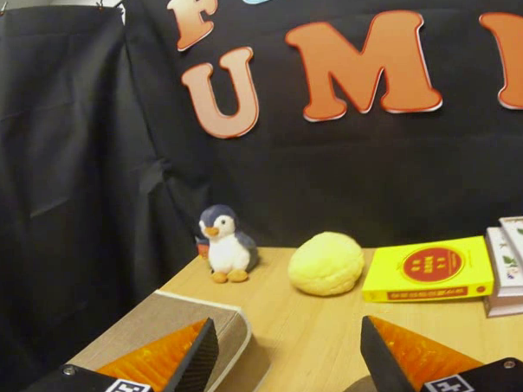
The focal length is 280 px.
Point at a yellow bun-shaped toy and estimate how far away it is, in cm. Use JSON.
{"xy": [326, 261], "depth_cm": 59.3}
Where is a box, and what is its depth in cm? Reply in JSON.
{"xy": [438, 270], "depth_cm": 52.7}
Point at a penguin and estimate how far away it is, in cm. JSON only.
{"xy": [234, 254], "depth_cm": 73.2}
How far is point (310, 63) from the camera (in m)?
0.70
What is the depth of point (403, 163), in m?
0.72
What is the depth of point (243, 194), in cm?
101.1
